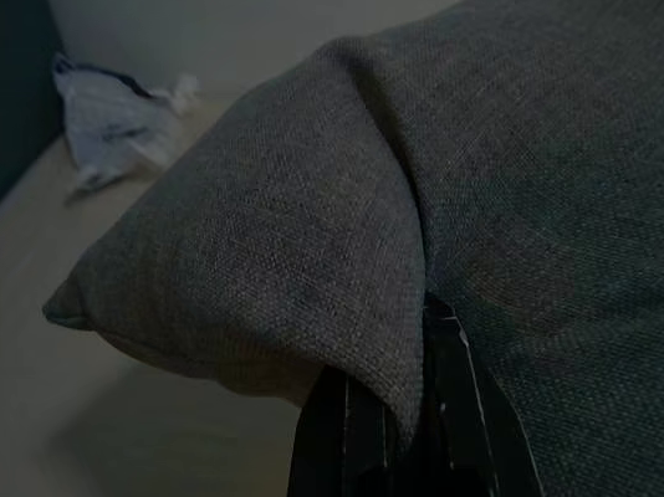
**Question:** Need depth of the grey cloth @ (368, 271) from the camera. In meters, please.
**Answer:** approx. 0.079m

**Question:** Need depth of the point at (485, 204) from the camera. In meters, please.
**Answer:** approx. 0.103m

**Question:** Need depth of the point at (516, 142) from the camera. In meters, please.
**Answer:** approx. 0.106m

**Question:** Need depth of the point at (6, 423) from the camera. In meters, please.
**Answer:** approx. 0.438m

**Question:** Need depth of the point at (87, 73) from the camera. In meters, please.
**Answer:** approx. 0.812m

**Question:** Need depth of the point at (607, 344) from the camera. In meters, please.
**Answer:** approx. 0.084m

